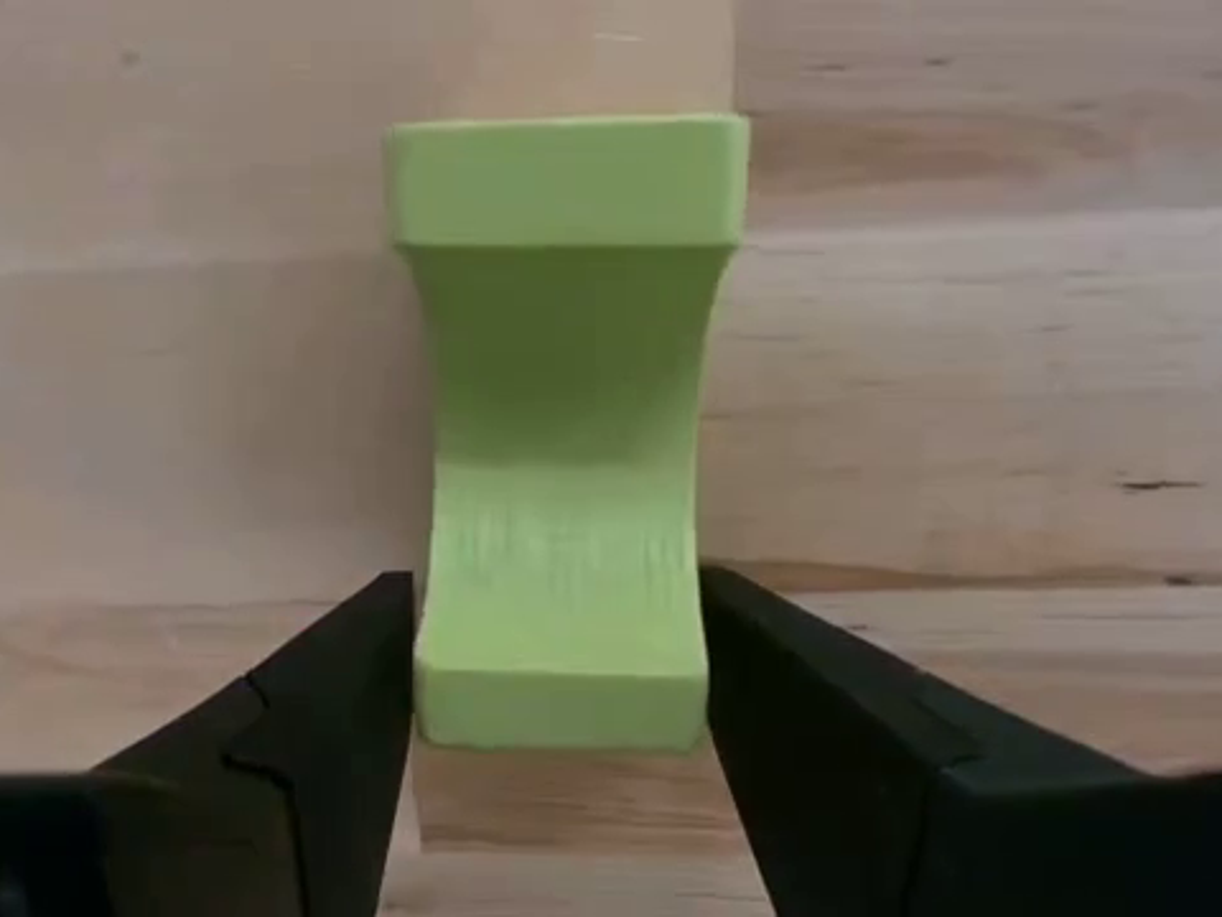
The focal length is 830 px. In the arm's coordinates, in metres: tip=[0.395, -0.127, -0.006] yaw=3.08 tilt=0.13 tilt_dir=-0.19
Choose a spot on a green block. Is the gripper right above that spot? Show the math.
Green block: at (566, 510)
Going straight down, the gripper lands at: (570, 601)
Error right in the picture ≈ -0.001 m
Error up in the picture ≈ 0.019 m
Picture right, in the arm's axes = (cos(yaw), sin(yaw)) = (cos(3.08), sin(3.08)) = (-0.998, 0.062)
Picture up, in the arm's axes = (-sin(yaw), cos(yaw)) = (-0.062, -0.998)
Move = error right · picture right + error up · picture up = -0.001 · (-0.998, 0.062) + 0.019 · (-0.062, -0.998) = (0.000, -0.019) m
Target = tip + move = (0.395, -0.127) + (0.000, -0.019) = (0.395, -0.146) m
Length of the move = √(0.000² + (-0.019)²) = 0.019 m
Lined up (within 0.02 m)? 0.019 < 0.02, so yes
